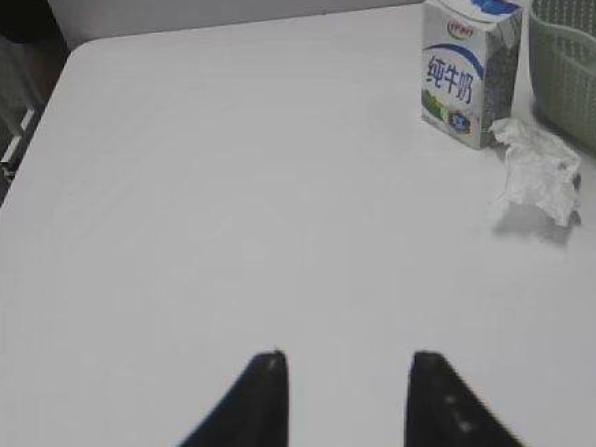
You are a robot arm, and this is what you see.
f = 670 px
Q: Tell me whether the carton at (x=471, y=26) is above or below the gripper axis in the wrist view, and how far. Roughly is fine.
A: up 32 mm
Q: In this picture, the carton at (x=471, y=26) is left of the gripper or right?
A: right
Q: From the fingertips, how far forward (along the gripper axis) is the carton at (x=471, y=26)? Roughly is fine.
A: 388 mm
